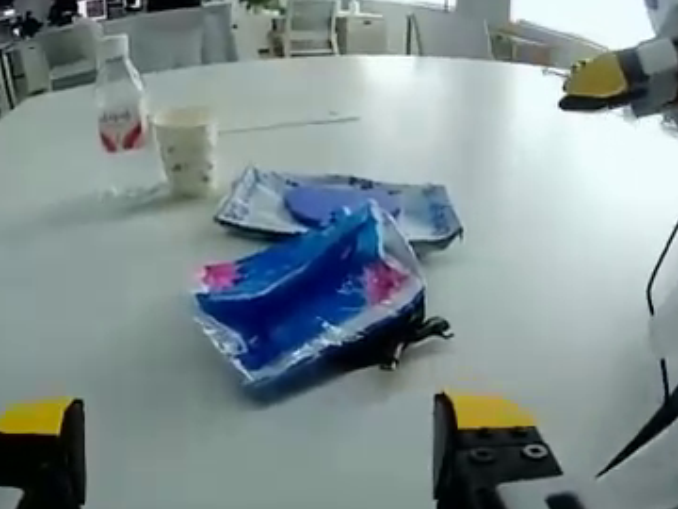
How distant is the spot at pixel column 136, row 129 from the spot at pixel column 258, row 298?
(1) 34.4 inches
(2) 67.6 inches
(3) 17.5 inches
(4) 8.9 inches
4
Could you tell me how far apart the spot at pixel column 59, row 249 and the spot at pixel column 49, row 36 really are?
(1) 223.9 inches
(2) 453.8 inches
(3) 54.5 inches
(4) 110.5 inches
4
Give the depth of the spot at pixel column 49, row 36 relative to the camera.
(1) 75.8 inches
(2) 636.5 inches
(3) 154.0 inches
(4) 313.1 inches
1
